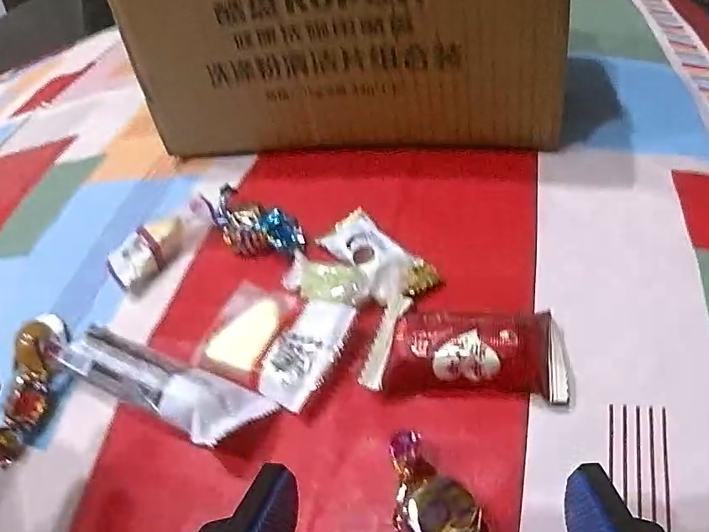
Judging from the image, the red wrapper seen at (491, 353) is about 59 millimetres long.
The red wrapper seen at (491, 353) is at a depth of 163 millimetres.
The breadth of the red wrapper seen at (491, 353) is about 25 millimetres.
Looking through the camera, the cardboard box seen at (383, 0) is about 195 millimetres away.
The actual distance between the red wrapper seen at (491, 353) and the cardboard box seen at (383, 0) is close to 162 millimetres.
